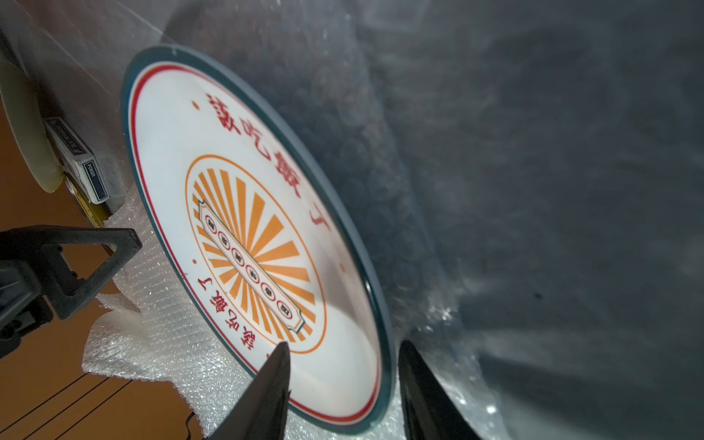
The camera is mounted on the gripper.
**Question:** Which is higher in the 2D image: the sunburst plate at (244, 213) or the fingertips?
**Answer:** The sunburst plate at (244, 213) is higher in the 2D image.

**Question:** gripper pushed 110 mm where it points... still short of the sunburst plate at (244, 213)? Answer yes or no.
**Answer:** no

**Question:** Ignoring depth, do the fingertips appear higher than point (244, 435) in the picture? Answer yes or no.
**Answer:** Yes.

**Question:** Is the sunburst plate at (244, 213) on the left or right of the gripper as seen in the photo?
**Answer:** For the sunburst plate at (244, 213), it's left.

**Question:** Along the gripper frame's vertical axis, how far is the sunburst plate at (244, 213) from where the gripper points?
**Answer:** It's 34 mm up in the gripper's frame.

